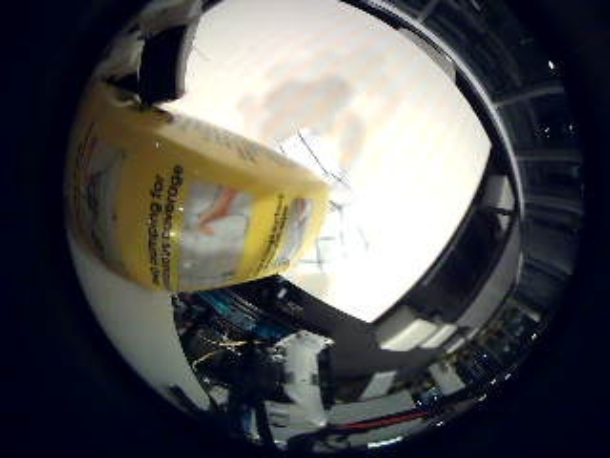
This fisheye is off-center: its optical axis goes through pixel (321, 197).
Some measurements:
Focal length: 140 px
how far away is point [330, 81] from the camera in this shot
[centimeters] Somewhere near 36.7 centimeters.
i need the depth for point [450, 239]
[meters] 1.086 meters from the camera.
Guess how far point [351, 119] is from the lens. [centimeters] Around 37.0 centimeters.
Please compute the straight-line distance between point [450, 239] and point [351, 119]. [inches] I'd say 60.7 inches.
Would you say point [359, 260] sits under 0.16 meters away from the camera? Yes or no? no
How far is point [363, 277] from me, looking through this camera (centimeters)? I'd say 38.0 centimeters.
